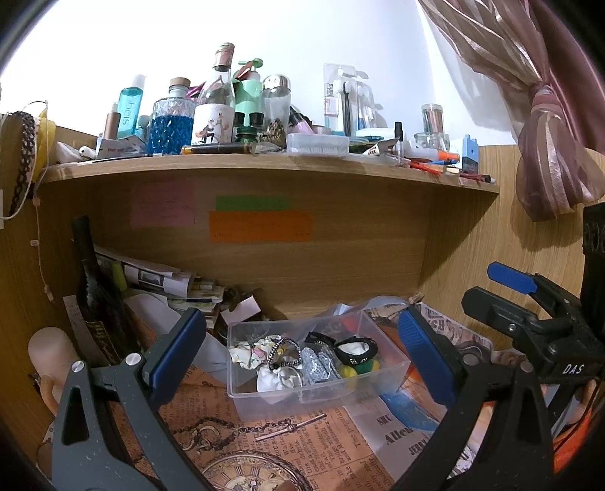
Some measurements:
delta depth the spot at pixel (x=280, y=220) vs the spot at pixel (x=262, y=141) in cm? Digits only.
20.4
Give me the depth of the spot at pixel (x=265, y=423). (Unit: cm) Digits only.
24.3
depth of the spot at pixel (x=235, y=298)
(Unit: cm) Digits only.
40.3
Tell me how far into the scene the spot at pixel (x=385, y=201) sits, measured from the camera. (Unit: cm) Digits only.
50.1
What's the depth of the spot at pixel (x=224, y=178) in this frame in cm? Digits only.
41.3
